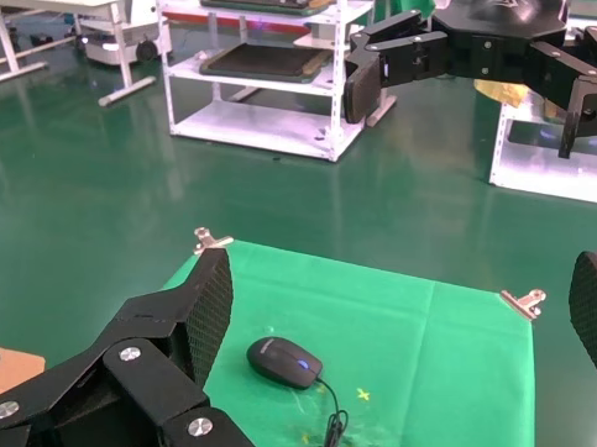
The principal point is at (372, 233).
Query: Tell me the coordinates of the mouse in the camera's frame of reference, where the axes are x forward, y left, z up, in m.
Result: (0.681, 0.110, -0.165)
